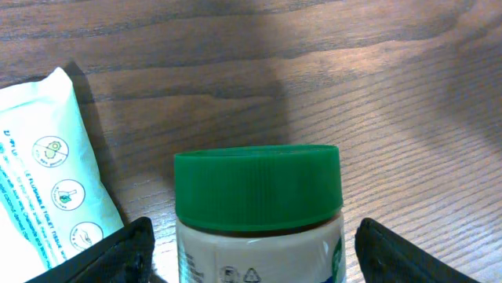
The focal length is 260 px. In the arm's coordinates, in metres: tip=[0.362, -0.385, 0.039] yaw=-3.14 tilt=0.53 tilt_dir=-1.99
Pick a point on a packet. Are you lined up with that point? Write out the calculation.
Packet: pixel (58, 209)
Spot straight below the gripper: (250, 232)
Offset right in the image ≈ -0.074 m
Offset up in the image ≈ 0.005 m
Image right, in the arm's axes = (cos(yaw), sin(yaw)) = (cos(-3.14), sin(-3.14)) = (-1.000, -0.002)
Image up, in the arm's axes = (-sin(yaw), cos(yaw)) = (0.002, -1.000)
Move = offset right * image right + offset up * image up = -0.074 * (-1.000, -0.002) + 0.005 * (0.002, -1.000) = (0.074, -0.005) m
Target = tip + move = (0.362, -0.385) + (0.074, -0.005) = (0.436, -0.390) m
Length of the move = sqrt(0.074^2 + (-0.005)^2) = 0.074 m
Lined up (within 0.02 m)? 0.074 >= 0.02, so no
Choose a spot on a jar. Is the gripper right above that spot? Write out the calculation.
Jar: pixel (260, 203)
Spot straight below the gripper: (250, 232)
Offset right in the image ≈ -0.003 m
Offset up in the image ≈ 0.016 m
Image right, in the arm's axes = (cos(yaw), sin(yaw)) = (cos(-3.14), sin(-3.14)) = (-1.000, -0.002)
Image up, in the arm's axes = (-sin(yaw), cos(yaw)) = (0.002, -1.000)
Move = offset right * image right + offset up * image up = -0.003 * (-1.000, -0.002) + 0.016 * (0.002, -1.000) = (0.003, -0.016) m
Target = tip + move = (0.362, -0.385) + (0.003, -0.016) = (0.365, -0.401) m
Length of the move = sqrt(0.003^2 + (-0.016)^2) = 0.016 m
Lined up (within 0.02 m)? 0.016 < 0.02, so yes
